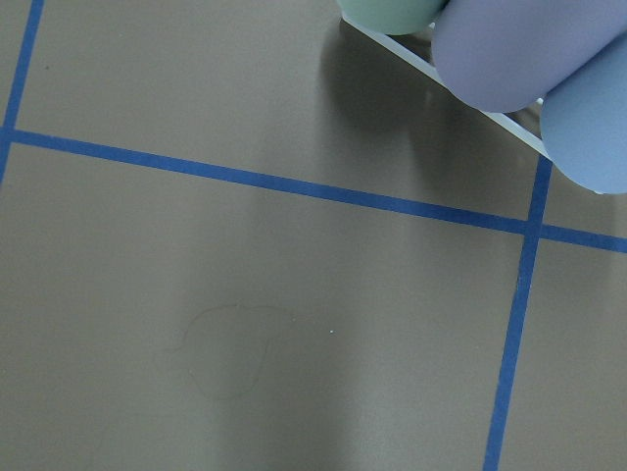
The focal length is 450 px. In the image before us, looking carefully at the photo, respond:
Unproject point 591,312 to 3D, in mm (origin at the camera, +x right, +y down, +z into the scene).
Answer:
(190, 54, 308)

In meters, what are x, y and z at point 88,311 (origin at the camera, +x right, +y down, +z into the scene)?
(-0.168, 0.058, 0.337)

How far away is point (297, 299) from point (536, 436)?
0.19 m

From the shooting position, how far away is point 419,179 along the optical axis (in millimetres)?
322

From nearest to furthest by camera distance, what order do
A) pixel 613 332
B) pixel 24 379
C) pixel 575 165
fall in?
1. pixel 575 165
2. pixel 613 332
3. pixel 24 379

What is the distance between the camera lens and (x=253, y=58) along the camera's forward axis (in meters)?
0.34

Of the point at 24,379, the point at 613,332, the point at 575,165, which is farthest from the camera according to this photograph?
the point at 24,379

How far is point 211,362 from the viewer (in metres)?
0.33

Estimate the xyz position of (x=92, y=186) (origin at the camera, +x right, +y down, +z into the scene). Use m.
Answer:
(-0.167, -0.035, 0.341)

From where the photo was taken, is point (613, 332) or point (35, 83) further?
point (35, 83)

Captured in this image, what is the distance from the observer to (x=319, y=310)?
0.32 m

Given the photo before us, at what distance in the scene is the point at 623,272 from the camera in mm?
308

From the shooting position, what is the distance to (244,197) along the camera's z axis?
332mm

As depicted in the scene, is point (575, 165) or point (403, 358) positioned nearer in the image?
point (575, 165)

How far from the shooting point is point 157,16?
344 mm

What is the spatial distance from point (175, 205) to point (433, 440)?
248 millimetres

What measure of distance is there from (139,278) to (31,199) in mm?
105

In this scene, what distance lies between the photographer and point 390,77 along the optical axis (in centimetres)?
32.7

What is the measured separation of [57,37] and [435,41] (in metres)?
0.29

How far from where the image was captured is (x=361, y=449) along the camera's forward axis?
316 millimetres

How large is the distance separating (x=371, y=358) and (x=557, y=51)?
217mm

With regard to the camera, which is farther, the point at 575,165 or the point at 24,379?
the point at 24,379

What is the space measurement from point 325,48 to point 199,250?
17.5cm
